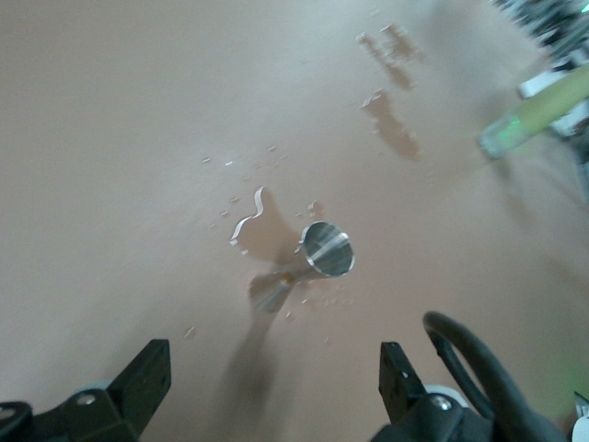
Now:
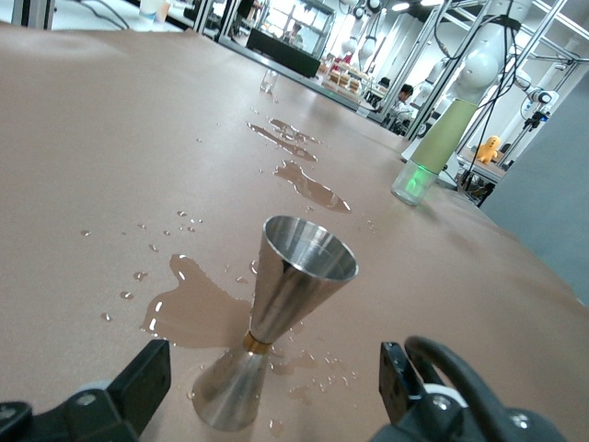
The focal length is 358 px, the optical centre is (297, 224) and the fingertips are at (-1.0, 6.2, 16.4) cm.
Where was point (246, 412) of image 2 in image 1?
[275, 306]
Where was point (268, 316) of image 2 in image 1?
[297, 273]
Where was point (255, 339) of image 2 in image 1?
[290, 276]
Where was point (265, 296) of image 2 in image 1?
[296, 267]
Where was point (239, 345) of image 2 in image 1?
[280, 274]
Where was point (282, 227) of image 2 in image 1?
[313, 232]
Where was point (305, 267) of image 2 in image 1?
[316, 262]
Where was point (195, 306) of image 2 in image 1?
[265, 229]
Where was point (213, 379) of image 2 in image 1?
[262, 284]
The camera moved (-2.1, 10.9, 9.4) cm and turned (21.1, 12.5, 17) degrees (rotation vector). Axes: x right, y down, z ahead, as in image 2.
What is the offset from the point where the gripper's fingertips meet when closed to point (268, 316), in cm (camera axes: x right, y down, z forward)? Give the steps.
In image 1: (297, 273)
Lens distortion: small
With the camera's turn undone = (297, 273) rotated by (-21.1, -12.5, -17) degrees = (251, 433)
Shift in y = 433 − 316 = 117 px
Pixels from centre = 433 − 224 = 209 px
Depth = (focal length × move down − pixels from centre × move ahead) / shift = (358 × 10.9 − 209 × 9.4) / 117 = (3902.2 − 1964.6) / 117 = 1937.6 / 117 = 16.6 cm
Right of the camera = (x − centre x) × depth / focal length = (268 − 297) × 16.6 / 358 = -1.3 cm
Down from the camera = (y − centre y) × depth / focal length = (316 − 224) × 16.6 / 358 = 4.3 cm
From the fingertips = (right, down, depth) − fingertips = (-1.3, 4.3, 16.6) − (-1.0, 6.2, 16.4) = (-0.3, -1.9, 0.2) cm
Between the fingers? no
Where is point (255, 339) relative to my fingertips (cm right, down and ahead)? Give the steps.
In image 1: (290, 276)
Lens distortion: small
With the camera's turn undone = (290, 276) rotated by (-21.1, -12.5, -17) degrees = (244, 440)
Shift in y = 440 − 339 = 101 px
Pixels from centre = 440 − 224 = 216 px
Depth = (focal length × move down − pixels from centre × move ahead) / shift = (358 × 10.9 − 216 × 9.4) / 101 = (3902.2 − 2030.4) / 101 = 1871.8 / 101 = 18.5 cm
Right of the camera = (x − centre x) × depth / focal length = (255 − 297) × 18.5 / 358 = -2.2 cm
Down from the camera = (y − centre y) × depth / focal length = (339 − 224) × 18.5 / 358 = 5.9 cm
From the fingertips = (right, down, depth) − fingertips = (-2.2, 5.9, 18.5) − (-1.0, 6.2, 16.4) = (-1.2, -0.3, 2.1) cm
Between the fingers? no
